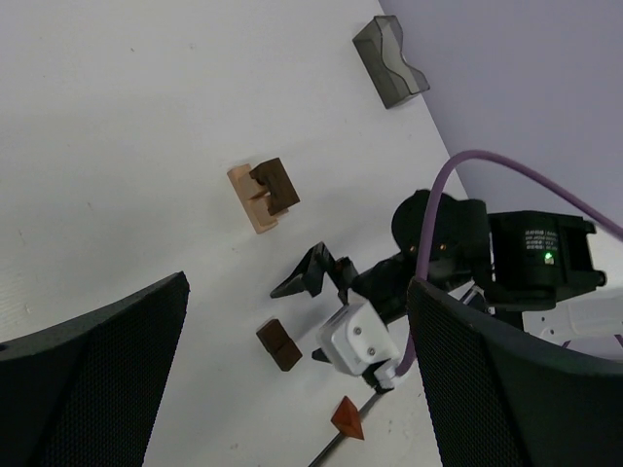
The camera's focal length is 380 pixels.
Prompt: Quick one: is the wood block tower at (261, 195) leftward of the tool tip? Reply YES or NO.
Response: YES.

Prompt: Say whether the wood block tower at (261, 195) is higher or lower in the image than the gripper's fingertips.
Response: Higher.

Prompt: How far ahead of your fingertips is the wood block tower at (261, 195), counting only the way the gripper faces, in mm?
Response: 258 millimeters.

